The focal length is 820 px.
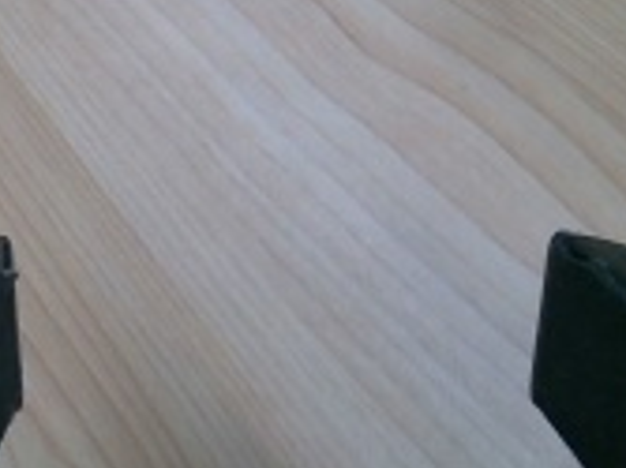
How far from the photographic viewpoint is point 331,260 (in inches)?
6.70

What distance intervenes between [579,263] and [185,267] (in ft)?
0.293

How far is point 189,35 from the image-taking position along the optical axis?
18.8cm

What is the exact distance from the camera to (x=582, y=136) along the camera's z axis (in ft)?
0.633

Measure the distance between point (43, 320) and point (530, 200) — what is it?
106 mm

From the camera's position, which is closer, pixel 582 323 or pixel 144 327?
pixel 582 323

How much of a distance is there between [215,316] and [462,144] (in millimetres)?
69

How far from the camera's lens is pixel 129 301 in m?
0.159

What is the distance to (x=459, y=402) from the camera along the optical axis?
162 mm

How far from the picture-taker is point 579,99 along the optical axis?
0.197 metres

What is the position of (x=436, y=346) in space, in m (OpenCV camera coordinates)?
(0.024, 0.022, 0.166)

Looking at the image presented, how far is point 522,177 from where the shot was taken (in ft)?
0.609

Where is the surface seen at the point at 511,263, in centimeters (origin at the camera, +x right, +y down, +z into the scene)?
(4.1, 0.6, 17.7)

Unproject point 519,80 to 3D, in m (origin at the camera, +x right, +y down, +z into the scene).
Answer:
(0.047, -0.036, 0.197)

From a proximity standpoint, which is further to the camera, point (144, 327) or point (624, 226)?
point (624, 226)

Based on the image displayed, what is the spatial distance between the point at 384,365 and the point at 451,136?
56 millimetres

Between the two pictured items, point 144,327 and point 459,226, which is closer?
point 144,327

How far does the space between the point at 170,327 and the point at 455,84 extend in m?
0.088

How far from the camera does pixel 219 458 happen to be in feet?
0.492

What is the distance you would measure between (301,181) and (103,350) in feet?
0.182

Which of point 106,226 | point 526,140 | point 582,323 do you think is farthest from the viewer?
point 526,140

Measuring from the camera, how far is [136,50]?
0.184m

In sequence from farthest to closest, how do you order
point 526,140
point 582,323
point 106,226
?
1. point 526,140
2. point 106,226
3. point 582,323
